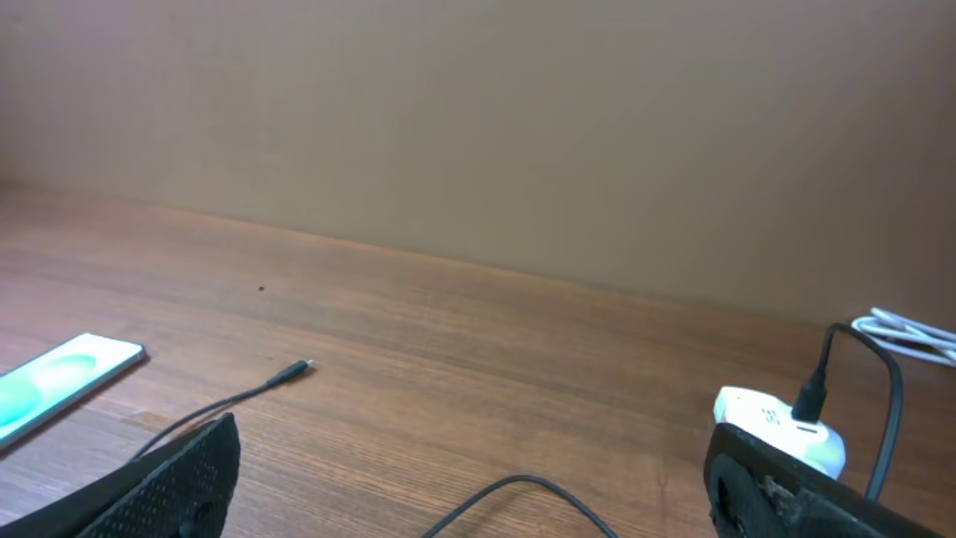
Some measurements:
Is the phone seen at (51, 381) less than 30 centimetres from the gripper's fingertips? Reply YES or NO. NO.
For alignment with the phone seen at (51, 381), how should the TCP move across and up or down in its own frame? Left 32.7 centimetres / down 16.3 centimetres.
